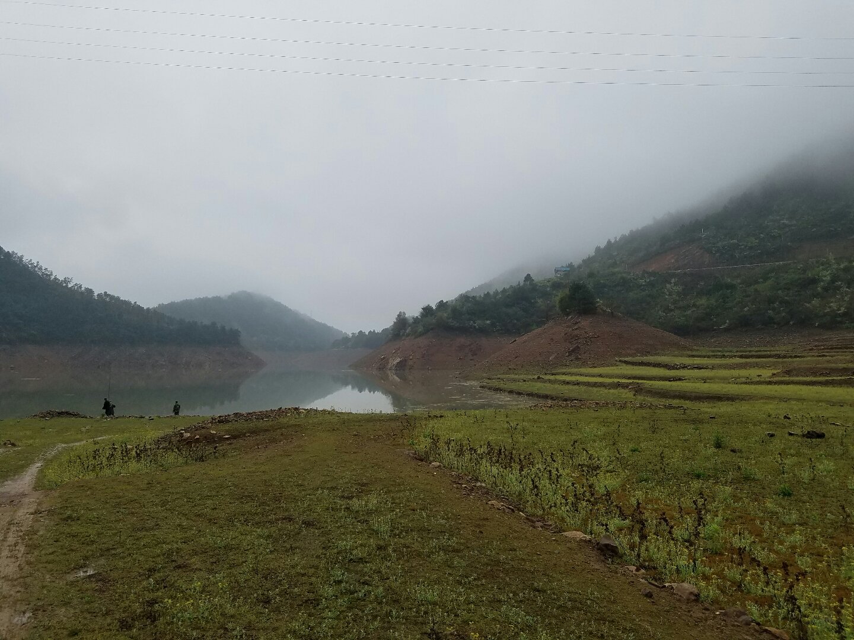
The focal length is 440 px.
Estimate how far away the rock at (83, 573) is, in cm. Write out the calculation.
Edges: (73, 576), (95, 570)
Real size ≈ 34.4 cm
Apparent size = √((95 − 73)² + (576 − 570)²) = 23 px
Distance = focal length × real size / apparent size = 440 × 34.4 / 23 = 658.1 cm
